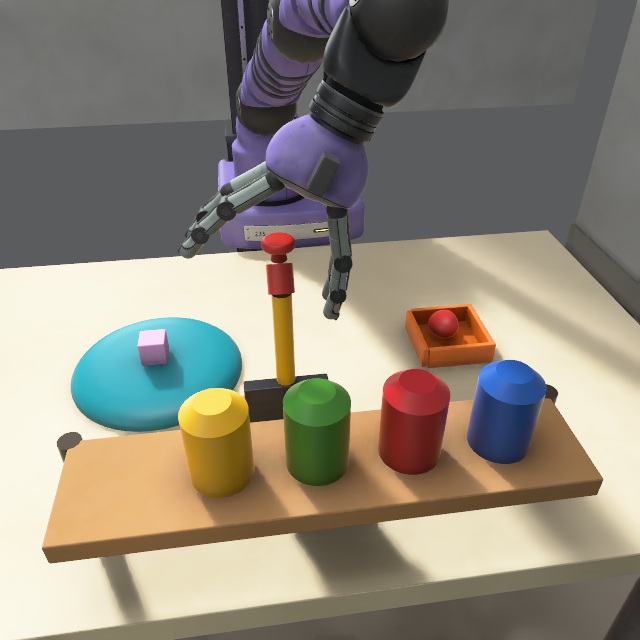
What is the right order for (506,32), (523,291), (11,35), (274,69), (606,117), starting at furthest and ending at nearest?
(506,32)
(11,35)
(606,117)
(523,291)
(274,69)

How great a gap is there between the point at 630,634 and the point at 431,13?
0.891 meters

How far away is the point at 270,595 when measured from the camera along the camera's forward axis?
58.3 cm

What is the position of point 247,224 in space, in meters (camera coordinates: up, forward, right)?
(0.183, 1.137, -0.139)

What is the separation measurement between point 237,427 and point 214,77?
4.268 metres

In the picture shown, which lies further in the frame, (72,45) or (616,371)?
(72,45)

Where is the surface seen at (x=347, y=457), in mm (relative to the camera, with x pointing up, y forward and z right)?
(-127, 548, 25)

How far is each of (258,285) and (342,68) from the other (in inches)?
23.90

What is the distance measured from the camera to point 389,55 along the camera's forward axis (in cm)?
46.4

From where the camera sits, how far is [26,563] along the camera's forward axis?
2.006 feet

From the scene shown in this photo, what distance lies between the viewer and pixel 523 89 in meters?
4.657

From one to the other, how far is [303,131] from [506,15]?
455.5 centimetres

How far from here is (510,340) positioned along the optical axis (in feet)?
2.989

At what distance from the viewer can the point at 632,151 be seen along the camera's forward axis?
7.774 feet

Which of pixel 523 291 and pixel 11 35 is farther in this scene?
pixel 11 35

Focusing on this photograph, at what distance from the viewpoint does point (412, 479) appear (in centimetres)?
54.9

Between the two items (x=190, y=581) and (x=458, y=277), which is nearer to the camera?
(x=190, y=581)

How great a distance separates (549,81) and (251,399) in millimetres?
4848

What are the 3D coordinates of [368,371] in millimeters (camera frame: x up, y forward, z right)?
(-74, 853, 70)

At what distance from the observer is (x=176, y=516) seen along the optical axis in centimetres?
51.7

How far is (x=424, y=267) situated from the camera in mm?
1087

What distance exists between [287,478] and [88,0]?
429.7 centimetres

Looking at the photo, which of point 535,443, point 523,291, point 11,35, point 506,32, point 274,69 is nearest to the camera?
point 535,443
